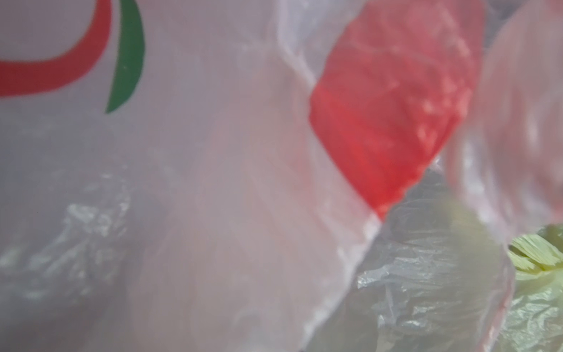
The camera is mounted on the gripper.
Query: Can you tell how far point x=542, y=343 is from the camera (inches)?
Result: 8.4 in
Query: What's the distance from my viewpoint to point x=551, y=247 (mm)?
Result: 234 mm
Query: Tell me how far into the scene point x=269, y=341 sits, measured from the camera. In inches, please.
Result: 2.8 in
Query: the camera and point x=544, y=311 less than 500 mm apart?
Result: yes
